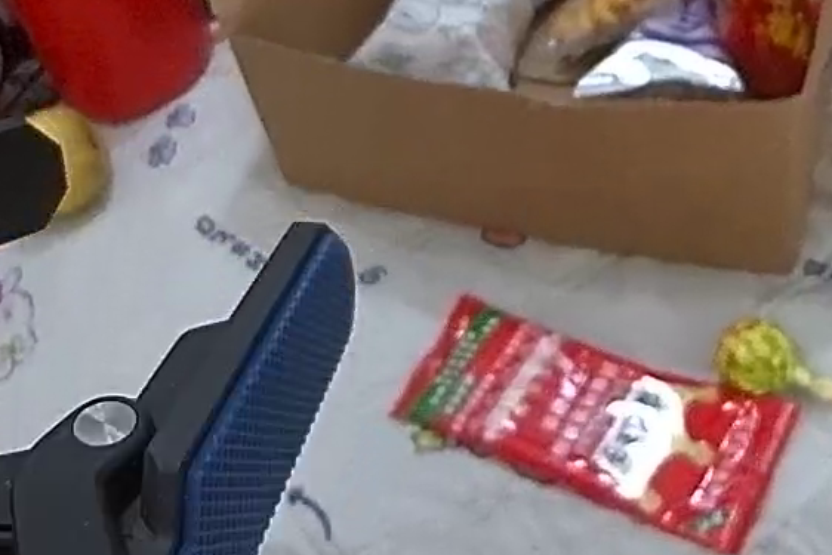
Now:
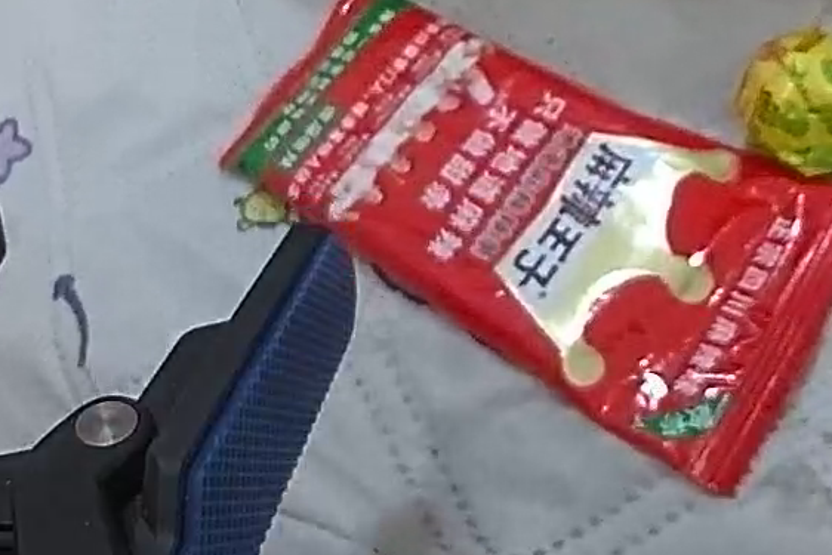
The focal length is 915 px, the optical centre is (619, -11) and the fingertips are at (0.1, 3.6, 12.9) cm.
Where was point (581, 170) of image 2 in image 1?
[632, 402]
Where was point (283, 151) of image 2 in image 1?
[444, 404]
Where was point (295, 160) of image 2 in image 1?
[454, 409]
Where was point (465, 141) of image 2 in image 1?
[561, 391]
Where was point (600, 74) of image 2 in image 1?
[632, 350]
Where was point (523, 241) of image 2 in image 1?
[605, 442]
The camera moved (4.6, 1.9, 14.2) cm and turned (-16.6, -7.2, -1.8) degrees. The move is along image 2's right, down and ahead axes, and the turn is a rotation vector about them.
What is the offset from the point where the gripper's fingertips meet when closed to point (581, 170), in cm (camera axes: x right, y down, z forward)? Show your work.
Match in image 1: (632, 402)
Lens distortion: large, but it mostly cancels out here
Corrected for the turn = (632, 402) rotated by (16.6, 7.2, 1.8) degrees = (735, 116)
Parallax in x = 735 - 581 = 154 px
Pixels from centre = 735 - 619 = 116 px
Depth = (focal length * move right - pixels from centre * move ahead) / parallax = (915 * 4.6 - 116 * 14.2) / 154 = (4209 - 1647.2) / 154 = 2561.8 / 154 = 16.6 cm
Right of the camera = (x - centre x) * depth / focal length = (581 - 619) * 16.6 / 915 = -0.7 cm
Down from the camera = (y - centre y) * depth / focal length = (170 - (-11)) * 16.6 / 915 = 3.3 cm
From the fingertips = (right, down, depth) - fingertips = (-0.7, 3.3, 16.6) - (0.1, 3.6, 12.9) = (-0.8, -0.3, 3.7) cm
Would the fingertips close on that exact spot? no
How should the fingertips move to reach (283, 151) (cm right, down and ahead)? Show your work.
Match in image 1: (444, 404)
Lens distortion: large, but it mostly cancels out here
Corrected for the turn = (444, 404) rotated by (16.6, 7.2, 1.8) degrees = (563, 107)
Parallax in x = 563 - 283 = 280 px
Pixels from centre = 563 - 619 = -56 px
Depth = (focal length * move right - pixels from centre * move ahead) / parallax = (915 * 4.6 - (-56) * 14.2) / 280 = (4209 - (-795.2)) / 280 = 5004.2 / 280 = 17.9 cm
Right of the camera ≈ -7.0 cm
Down from the camera ≈ 3.4 cm
From the fingertips = (right, down, depth) - fingertips = (-7.0, 3.4, 17.9) - (0.1, 3.6, 12.9) = (-7.1, -0.2, 5.0) cm
Would the fingertips close on that exact spot? no
